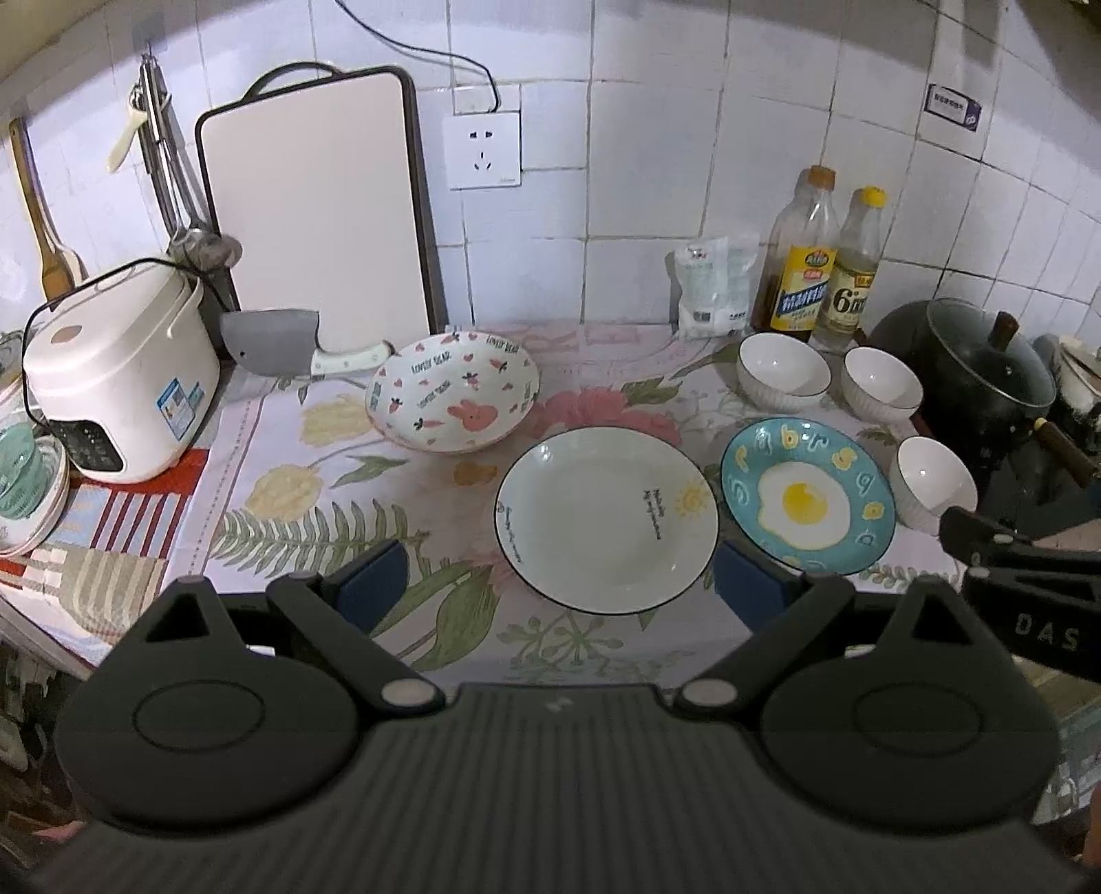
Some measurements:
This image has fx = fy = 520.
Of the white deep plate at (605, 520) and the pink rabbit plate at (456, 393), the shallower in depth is the white deep plate.
